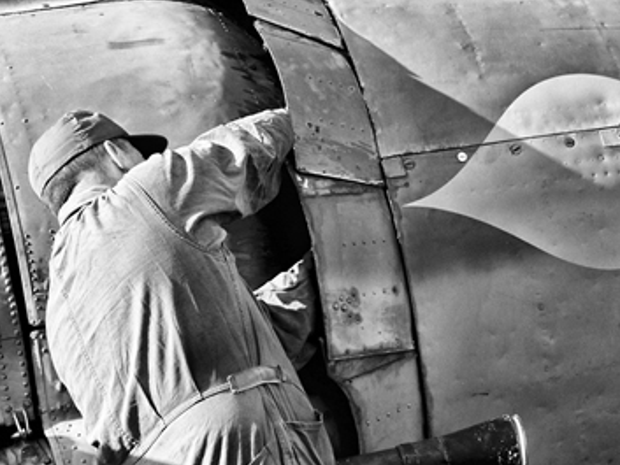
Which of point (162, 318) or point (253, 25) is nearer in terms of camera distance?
point (162, 318)

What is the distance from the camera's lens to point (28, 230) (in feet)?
17.8

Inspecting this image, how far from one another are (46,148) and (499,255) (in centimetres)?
167

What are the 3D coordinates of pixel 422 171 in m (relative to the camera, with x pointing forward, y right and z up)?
(5.75, 0.41, 0.22)

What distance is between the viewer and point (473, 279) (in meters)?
5.68

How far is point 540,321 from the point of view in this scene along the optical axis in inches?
226

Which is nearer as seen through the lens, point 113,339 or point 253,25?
point 113,339

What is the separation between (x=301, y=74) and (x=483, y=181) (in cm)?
78

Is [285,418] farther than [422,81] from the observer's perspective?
No

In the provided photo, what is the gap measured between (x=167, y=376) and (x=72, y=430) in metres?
0.59

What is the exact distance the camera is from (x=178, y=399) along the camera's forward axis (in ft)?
15.8

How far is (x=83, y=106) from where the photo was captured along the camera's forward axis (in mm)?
5690

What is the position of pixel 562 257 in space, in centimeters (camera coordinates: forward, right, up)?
(578, 93, -9)

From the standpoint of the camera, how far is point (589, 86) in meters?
6.09

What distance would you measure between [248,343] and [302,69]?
123 cm

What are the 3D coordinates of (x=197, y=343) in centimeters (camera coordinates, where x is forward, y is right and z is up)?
(486, -34, -34)

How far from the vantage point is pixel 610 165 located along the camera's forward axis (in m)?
5.95

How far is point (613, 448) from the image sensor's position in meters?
5.87

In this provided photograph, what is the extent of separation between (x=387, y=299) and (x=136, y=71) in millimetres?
1272

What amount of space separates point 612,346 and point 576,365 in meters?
0.16

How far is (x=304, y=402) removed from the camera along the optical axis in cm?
509
